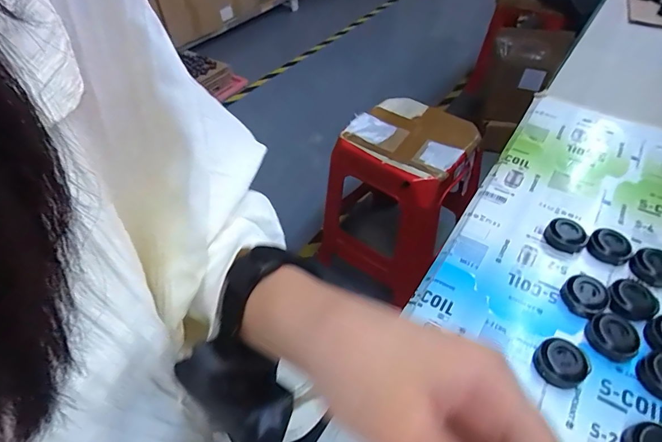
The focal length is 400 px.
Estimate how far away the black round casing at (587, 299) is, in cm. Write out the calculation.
Edges: (565, 281), (603, 310)
True size ≈ 3.4 cm
Apparent size = √((603 - 565)² + (310 - 281)²) = 48 px
Distance from the camera = focal length · true size / apparent size = 400 · 3.4 / 48 = 28.3 cm
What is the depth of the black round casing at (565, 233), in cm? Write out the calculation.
Edges: (543, 236), (587, 236)
True size ≈ 3.6 cm
Apparent size = 587 - 543 = 44 px
Distance from the camera = focal length · true size / apparent size = 400 · 3.6 / 44 = 32.7 cm
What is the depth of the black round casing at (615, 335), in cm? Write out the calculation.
Edges: (588, 323), (636, 353)
True size ≈ 3.8 cm
Apparent size = √((636 - 588)² + (353 - 323)²) = 57 px
Distance from the camera = focal length · true size / apparent size = 400 · 3.8 / 57 = 26.7 cm
